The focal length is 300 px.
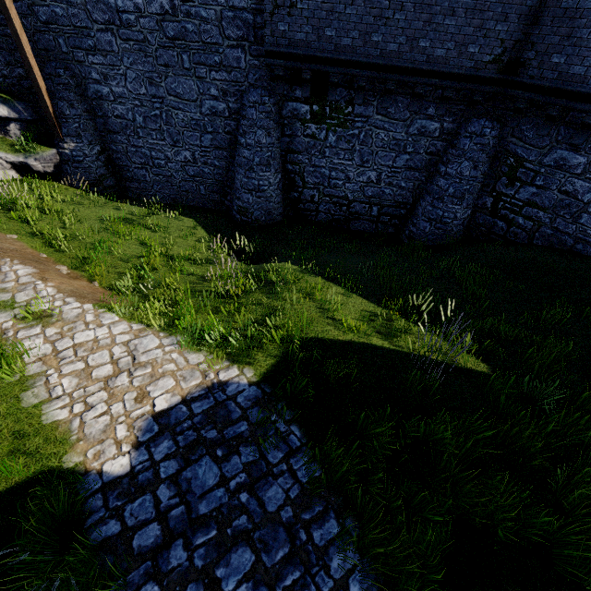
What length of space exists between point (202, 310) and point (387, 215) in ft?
33.6

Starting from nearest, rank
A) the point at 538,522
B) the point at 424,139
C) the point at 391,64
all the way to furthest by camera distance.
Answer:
the point at 538,522
the point at 391,64
the point at 424,139

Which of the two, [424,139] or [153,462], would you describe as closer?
[153,462]

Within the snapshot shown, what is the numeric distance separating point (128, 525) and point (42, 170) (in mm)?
15492

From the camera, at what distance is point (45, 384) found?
4.88 metres

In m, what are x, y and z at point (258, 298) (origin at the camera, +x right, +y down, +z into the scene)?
(-0.96, 0.08, 7.56)

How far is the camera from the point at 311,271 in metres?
9.00

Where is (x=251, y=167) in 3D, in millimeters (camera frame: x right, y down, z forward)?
(-1813, -5285, 12211)

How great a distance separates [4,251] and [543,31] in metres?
16.0

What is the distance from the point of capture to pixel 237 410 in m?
4.84

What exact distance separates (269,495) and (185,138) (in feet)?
46.0

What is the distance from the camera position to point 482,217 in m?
12.1

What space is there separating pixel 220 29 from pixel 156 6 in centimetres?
230

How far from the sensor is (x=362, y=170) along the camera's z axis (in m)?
12.7

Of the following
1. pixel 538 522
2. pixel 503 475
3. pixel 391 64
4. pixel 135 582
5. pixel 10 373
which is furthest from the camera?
pixel 391 64

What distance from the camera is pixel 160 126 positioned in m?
13.0

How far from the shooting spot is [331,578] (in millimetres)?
3416

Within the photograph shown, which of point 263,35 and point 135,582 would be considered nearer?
point 135,582

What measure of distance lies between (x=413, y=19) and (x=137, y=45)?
986 centimetres

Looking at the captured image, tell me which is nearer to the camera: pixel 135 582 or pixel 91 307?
pixel 135 582

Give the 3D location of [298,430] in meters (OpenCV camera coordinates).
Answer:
(0.05, 2.13, 4.66)

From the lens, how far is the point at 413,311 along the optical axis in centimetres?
773

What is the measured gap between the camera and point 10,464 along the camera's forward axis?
3.96 m
